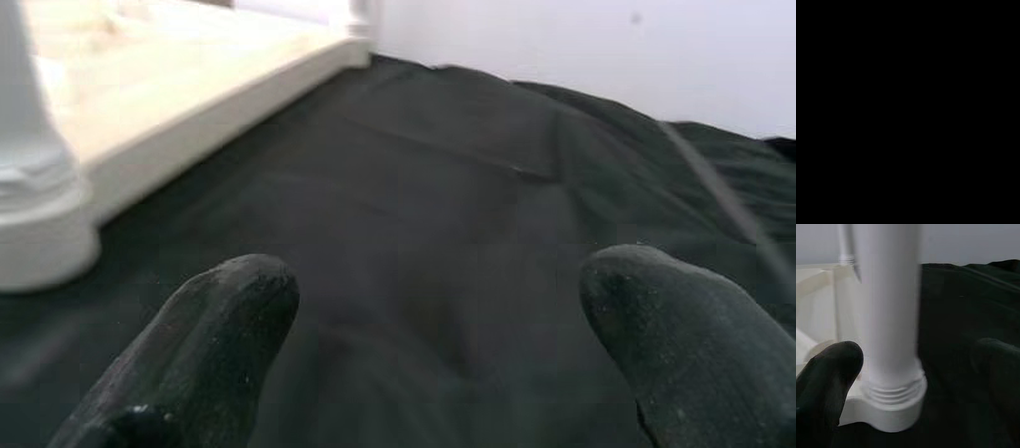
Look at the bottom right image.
How far does the camera sit from point 800,379? Answer in a sentence.
Answer:
The z-distance from the camera to point 800,379 is 2.4 inches.
Now find how far point 800,379 is from point 1016,415. Answer in a sentence.
Answer:
distance from point 1016,415 to point 800,379 is roughly 2.9 inches
How far off is point 898,415 from whoever took this picture? Answer in a sentence.
Answer:
Point 898,415 appears at a camera distance of 4.9 inches.
How do point 832,377 and point 882,374 compare, which is closer to the camera? Answer in a sentence.
Answer:
Looking at point 832,377 and point 882,374, what sits nearer the lens is point 832,377.
what is distance of point 1016,415 to the camera
Answer in a sentence.
Answer:
From where the picture was taken, point 1016,415 is about 2.7 inches away.
What's the 3D distance point 1016,363 to point 882,374? Answer in a sentence.
Answer:
The Euclidean distance from point 1016,363 to point 882,374 measures 3.2 inches.
Depth reading at point 1016,363? Answer in a sentence.
Answer:
From the viewpoint of this photo, point 1016,363 is 2.8 inches away.
Tell me the distance from the camera to point 892,387. Answer in a sentence.
Answer:
Along the camera's viewing axis, point 892,387 is 4.9 inches out.
